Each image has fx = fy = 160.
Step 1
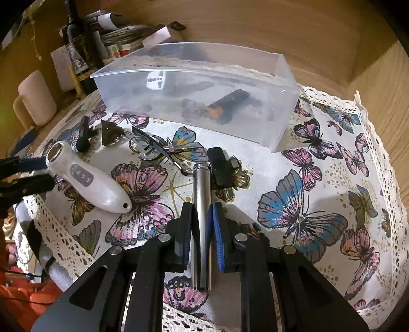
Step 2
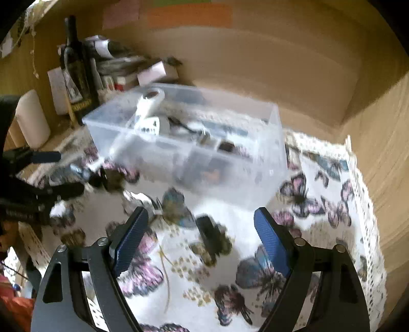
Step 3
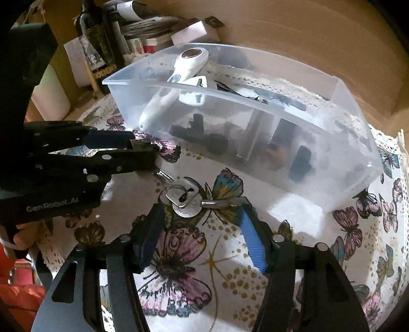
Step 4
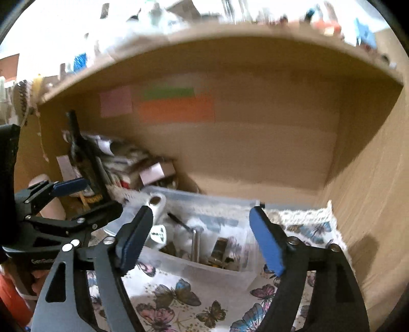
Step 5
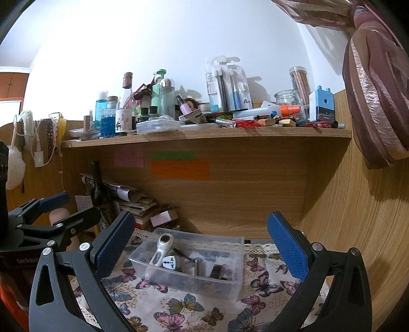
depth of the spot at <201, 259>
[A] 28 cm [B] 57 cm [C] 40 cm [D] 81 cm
[C] 40 cm
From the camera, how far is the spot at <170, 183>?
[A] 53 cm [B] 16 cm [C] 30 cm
[A] 53 cm
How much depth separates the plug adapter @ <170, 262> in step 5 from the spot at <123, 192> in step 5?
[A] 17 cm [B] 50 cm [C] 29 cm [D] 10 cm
[D] 10 cm
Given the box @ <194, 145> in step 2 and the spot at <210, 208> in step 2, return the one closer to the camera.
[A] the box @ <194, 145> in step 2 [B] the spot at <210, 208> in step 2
[A] the box @ <194, 145> in step 2
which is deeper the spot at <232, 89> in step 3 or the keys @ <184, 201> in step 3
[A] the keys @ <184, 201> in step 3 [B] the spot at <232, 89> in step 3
[B] the spot at <232, 89> in step 3
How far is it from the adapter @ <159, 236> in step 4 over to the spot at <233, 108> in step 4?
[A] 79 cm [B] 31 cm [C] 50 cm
[B] 31 cm
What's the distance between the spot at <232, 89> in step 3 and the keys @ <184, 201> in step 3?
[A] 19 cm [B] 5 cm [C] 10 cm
[A] 19 cm
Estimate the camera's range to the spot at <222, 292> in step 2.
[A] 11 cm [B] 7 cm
[A] 11 cm
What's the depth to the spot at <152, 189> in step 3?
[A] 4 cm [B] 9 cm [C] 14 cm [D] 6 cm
[C] 14 cm
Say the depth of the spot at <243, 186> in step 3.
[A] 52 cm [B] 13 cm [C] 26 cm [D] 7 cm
[B] 13 cm
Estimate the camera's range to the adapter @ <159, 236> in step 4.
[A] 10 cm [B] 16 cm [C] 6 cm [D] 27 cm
[D] 27 cm
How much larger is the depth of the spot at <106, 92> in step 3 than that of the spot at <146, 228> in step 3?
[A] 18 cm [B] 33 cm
[A] 18 cm
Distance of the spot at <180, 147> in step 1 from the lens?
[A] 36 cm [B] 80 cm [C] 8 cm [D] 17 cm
[D] 17 cm
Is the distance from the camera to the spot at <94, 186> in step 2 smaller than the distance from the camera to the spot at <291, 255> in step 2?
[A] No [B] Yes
[A] No
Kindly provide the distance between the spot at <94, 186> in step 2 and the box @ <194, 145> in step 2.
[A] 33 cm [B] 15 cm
[B] 15 cm
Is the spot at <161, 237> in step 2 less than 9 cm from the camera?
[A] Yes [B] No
[B] No
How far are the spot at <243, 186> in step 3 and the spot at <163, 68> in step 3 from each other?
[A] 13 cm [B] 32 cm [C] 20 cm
[C] 20 cm
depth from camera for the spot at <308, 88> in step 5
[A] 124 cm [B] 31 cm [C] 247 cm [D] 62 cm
[B] 31 cm
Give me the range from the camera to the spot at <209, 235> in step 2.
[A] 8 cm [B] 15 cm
[B] 15 cm
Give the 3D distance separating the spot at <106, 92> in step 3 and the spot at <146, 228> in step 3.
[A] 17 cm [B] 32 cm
[B] 32 cm
